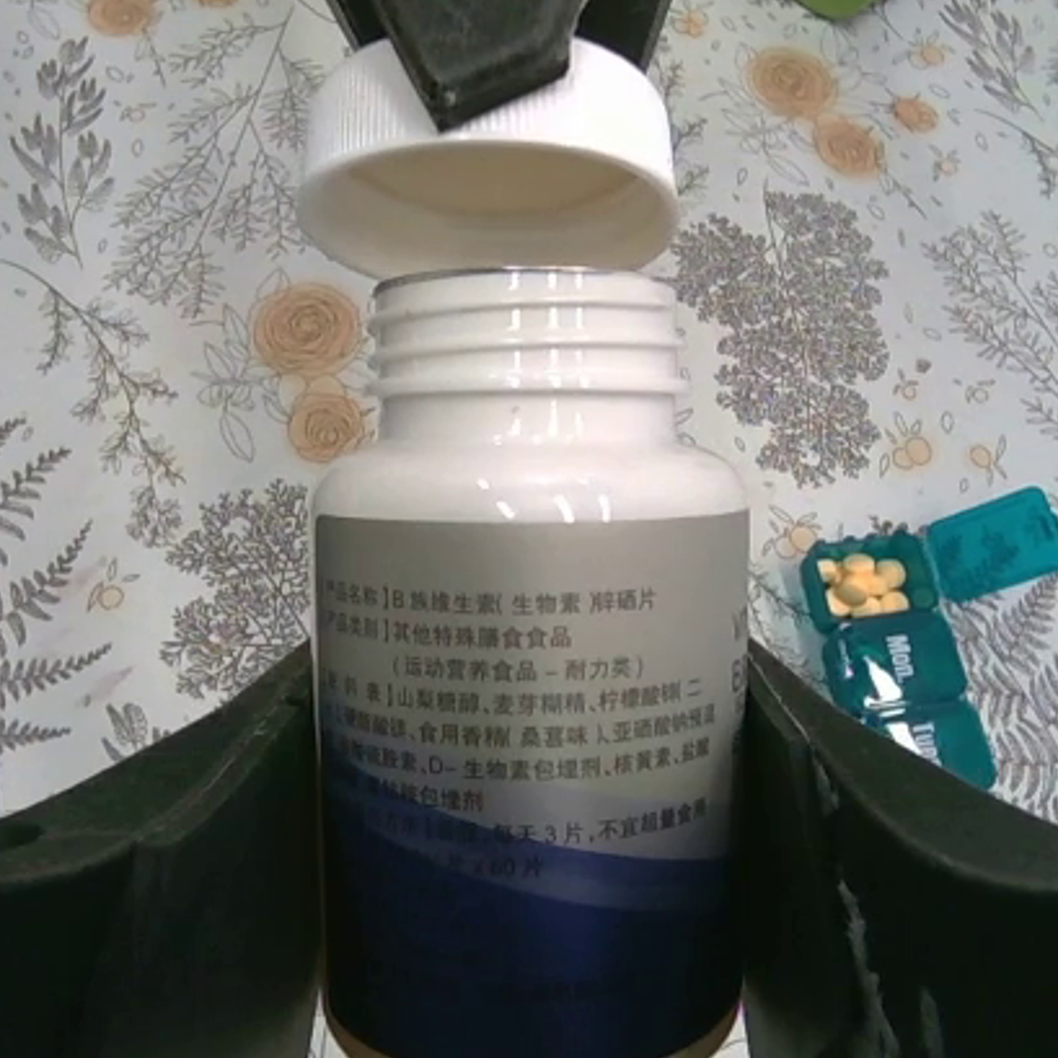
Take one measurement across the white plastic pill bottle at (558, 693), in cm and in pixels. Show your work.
True span ≈ 4.6 cm
Opposite edges: (314, 693), (743, 693)
Apparent span = 743 - 314 = 429 px
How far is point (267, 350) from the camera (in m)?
0.364
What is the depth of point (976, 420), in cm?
38.0
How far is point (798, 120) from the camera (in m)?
0.429
